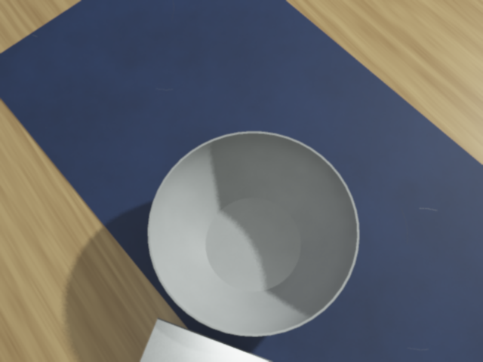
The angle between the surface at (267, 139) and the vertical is 10 deg.
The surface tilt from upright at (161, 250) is 24 deg.
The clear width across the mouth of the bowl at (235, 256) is 0.114 m.
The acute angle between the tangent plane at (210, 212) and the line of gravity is 50 deg.
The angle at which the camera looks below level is 69 deg.
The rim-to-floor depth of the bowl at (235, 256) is 0.040 m.
